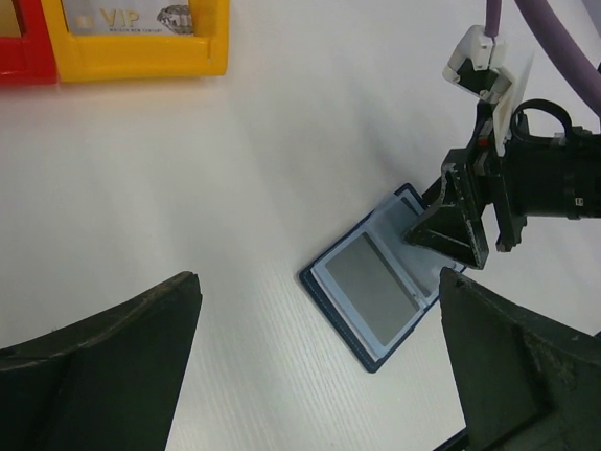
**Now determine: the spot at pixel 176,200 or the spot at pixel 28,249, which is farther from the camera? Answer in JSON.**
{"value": "spot at pixel 176,200"}

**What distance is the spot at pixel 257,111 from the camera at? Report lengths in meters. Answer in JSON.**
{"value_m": 0.364}

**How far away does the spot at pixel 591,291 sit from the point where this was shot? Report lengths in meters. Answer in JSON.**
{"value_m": 0.470}

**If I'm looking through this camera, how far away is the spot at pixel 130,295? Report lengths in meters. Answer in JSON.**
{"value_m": 0.285}

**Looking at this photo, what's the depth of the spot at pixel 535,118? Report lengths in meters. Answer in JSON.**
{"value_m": 0.519}

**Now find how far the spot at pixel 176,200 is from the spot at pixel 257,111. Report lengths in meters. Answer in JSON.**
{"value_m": 0.111}

